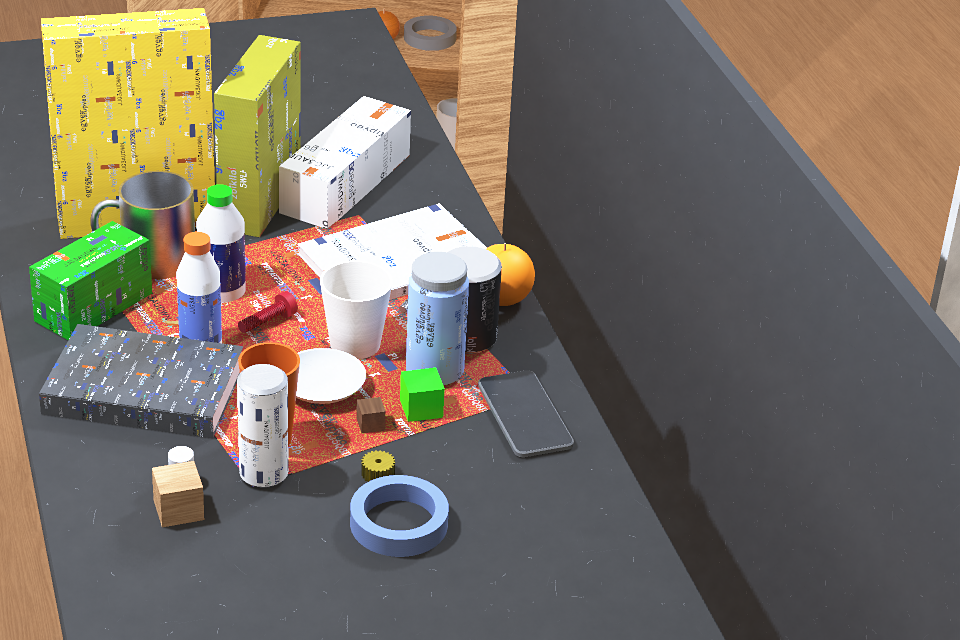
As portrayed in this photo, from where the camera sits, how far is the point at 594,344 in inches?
121.69

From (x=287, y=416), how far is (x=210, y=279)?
0.240 m

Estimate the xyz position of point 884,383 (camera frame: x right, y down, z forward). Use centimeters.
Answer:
(42.9, 6.7, 217.1)

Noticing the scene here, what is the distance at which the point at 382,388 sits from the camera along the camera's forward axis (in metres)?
2.371

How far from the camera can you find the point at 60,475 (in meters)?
2.219

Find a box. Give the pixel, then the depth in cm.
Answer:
[344, 162], 263.7 cm

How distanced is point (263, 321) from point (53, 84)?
38.3cm

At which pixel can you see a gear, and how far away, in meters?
[377, 465], 2.230 meters

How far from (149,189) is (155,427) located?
0.392 meters

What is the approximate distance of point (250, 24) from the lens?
309.0 cm

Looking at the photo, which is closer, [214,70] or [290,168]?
[290,168]

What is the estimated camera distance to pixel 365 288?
7.976 ft

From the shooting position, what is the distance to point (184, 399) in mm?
2288

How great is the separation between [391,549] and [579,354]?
3.542 feet

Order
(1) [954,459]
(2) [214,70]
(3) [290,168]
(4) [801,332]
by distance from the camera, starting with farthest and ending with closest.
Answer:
(2) [214,70] → (3) [290,168] → (4) [801,332] → (1) [954,459]

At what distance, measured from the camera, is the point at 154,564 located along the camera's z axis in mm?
2112

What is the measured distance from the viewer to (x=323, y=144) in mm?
2671

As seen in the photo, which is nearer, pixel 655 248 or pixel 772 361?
pixel 772 361

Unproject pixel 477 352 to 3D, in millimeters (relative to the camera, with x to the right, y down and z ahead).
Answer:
(-3, 39, 2432)
